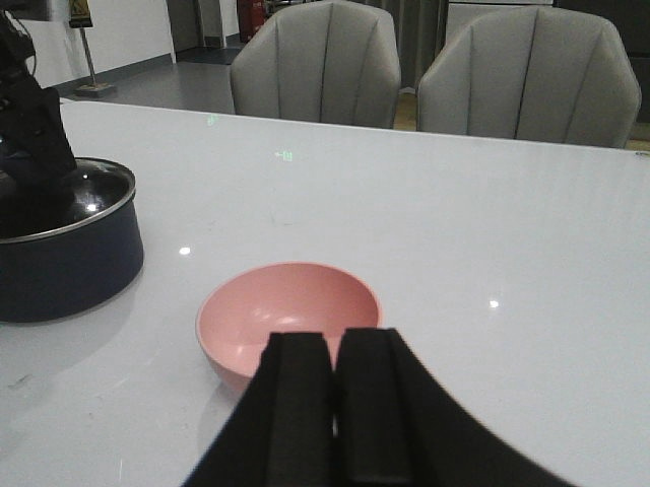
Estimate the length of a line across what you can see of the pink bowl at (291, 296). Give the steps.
True size ≈ 13.3 cm
Edges: (200, 343), (372, 292)
Apparent size = √((372 - 200)² + (343 - 292)²) = 179 px
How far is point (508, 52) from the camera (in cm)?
122.2
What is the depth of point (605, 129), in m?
1.103
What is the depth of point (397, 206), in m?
0.647
